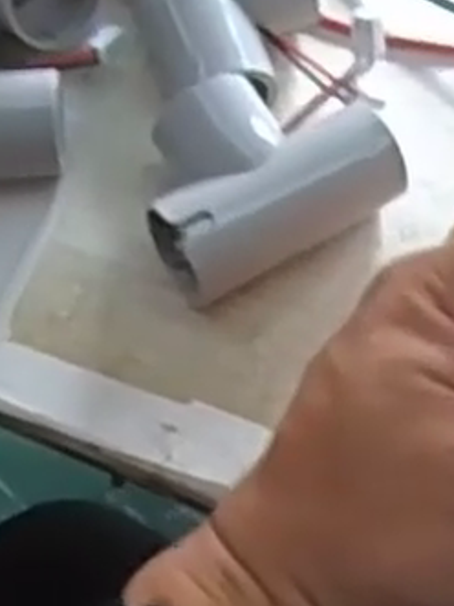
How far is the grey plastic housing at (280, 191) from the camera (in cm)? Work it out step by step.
Edges: (164, 262), (396, 140)
Actual size ≈ 8.0 cm
Apparent size = √((396 − 164)² + (262 − 140)²) = 262 px
Focal length ≈ 1350 px
Depth = focal length × actual size / apparent size = 1350 × 8.0 / 262 = 41.2 cm
